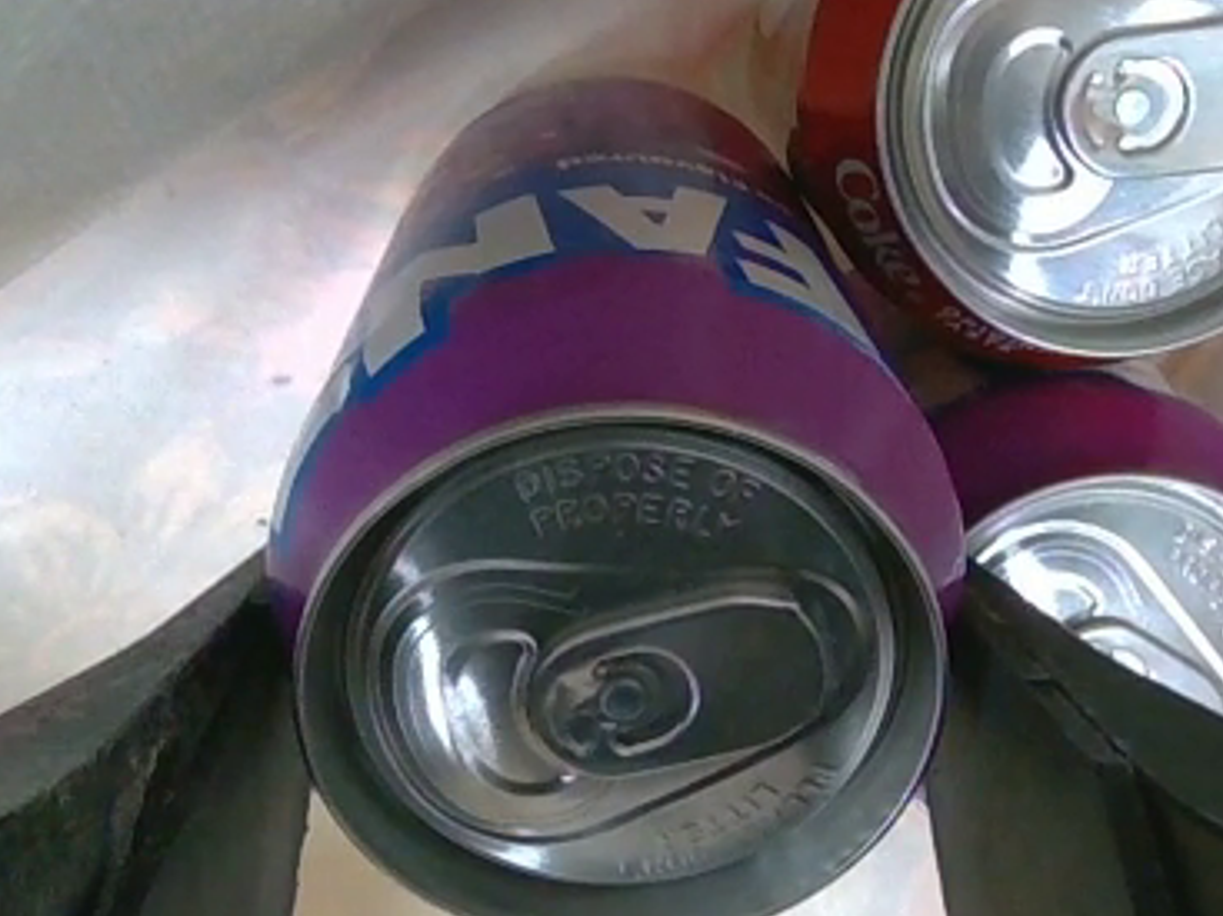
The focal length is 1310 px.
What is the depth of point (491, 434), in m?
0.101
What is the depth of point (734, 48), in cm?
18.9
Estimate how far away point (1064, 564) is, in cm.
15.1
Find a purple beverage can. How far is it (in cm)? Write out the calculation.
Location: (621, 544)
Edges: (327, 387), (940, 673)
Span in the image = √((940 - 327)² + (673 - 387)²) = 676 px
Actual span ≈ 5.9 cm
Distance from the camera = focal length × actual span / span in the image = 1310 × 5.9 / 676 = 11.4 cm
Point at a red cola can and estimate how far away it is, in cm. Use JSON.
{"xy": [1081, 61], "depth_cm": 13.2}
